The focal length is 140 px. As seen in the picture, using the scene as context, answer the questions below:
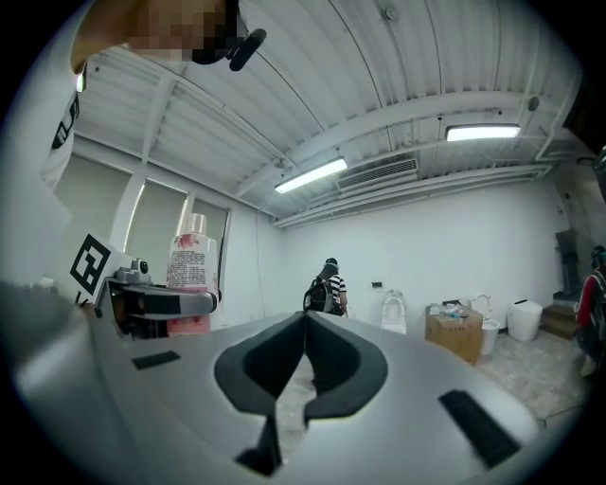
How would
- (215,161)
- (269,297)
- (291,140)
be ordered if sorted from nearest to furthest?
(291,140)
(215,161)
(269,297)

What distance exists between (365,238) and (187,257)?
2953 millimetres

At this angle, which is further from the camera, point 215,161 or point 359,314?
point 359,314

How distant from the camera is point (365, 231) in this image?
2.777 meters

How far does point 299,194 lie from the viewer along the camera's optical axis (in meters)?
3.039

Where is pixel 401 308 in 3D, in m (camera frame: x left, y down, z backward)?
(-1.540, 1.042, -1.866)

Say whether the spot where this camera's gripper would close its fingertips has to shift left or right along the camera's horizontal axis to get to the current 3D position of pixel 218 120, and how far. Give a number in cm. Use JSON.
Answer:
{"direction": "left", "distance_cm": 107.6}

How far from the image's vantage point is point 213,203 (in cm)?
263.9

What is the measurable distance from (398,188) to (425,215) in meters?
0.772

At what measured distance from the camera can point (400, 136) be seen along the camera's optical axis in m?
1.462

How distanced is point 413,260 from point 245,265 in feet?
10.938

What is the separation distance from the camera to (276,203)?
3.365 meters

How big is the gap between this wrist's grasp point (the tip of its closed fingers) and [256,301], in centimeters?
335.2

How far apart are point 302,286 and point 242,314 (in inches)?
59.15

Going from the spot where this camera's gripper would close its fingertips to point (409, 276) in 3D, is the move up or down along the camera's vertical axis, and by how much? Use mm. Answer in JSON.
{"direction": "down", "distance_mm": 545}

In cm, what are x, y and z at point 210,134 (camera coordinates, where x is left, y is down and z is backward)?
(129.2, -151.3, -149.5)

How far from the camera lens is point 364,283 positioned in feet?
8.492

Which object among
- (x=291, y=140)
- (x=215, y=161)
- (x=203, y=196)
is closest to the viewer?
(x=291, y=140)

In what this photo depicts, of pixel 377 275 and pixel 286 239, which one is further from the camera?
pixel 286 239

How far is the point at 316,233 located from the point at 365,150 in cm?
211.2

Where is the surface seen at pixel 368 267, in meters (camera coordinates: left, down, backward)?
(-1.275, 0.493, -2.599)

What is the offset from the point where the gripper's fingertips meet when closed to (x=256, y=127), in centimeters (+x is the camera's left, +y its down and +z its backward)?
(60.1, -153.9, -139.2)

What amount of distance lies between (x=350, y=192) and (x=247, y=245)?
2.451 metres

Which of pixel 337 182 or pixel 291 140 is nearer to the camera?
pixel 291 140

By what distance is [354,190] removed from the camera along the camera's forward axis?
2431mm

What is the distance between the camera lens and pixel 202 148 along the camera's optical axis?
1695 mm

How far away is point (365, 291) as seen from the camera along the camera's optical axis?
2.533 metres
